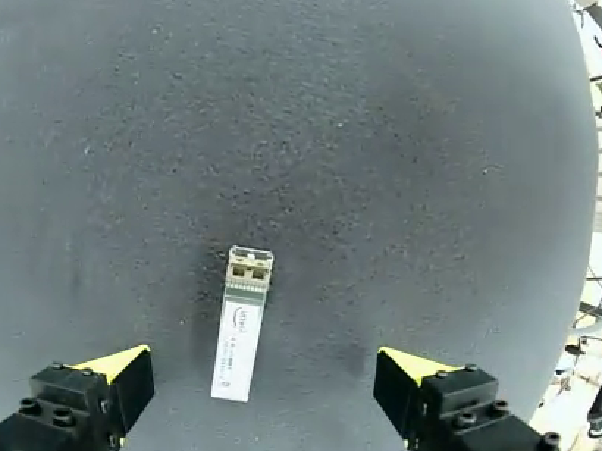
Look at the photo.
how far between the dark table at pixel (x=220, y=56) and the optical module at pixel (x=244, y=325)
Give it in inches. About 3.8 in.
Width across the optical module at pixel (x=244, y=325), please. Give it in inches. About 0.5 in.
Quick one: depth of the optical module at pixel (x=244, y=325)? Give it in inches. About 3.9 in.
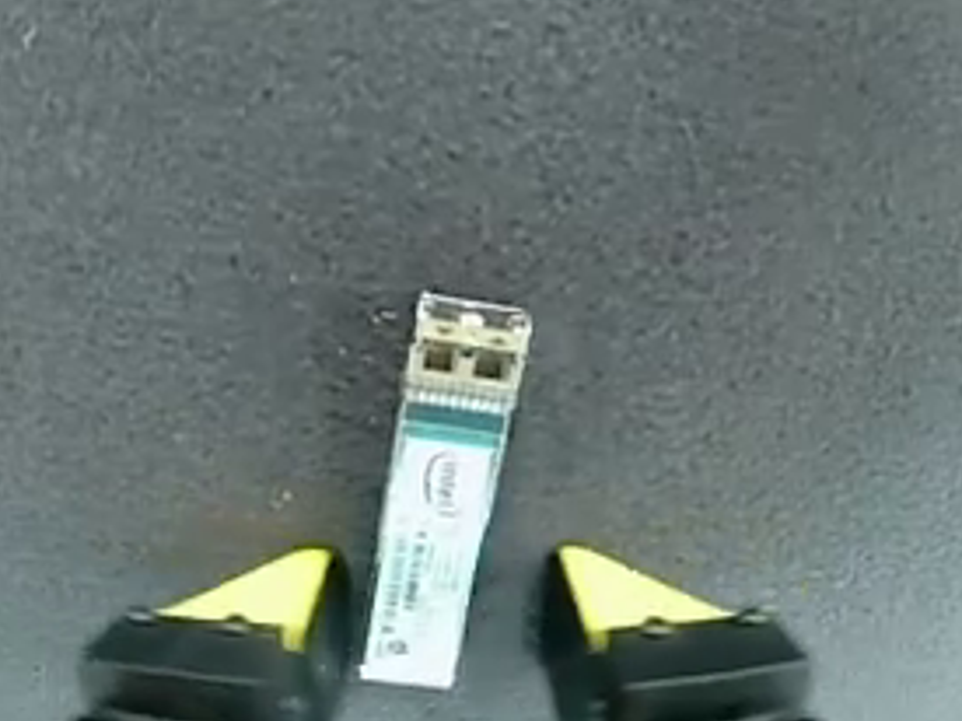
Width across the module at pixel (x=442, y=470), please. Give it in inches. About 0.5 in.
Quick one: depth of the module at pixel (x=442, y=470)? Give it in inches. About 3.5 in.
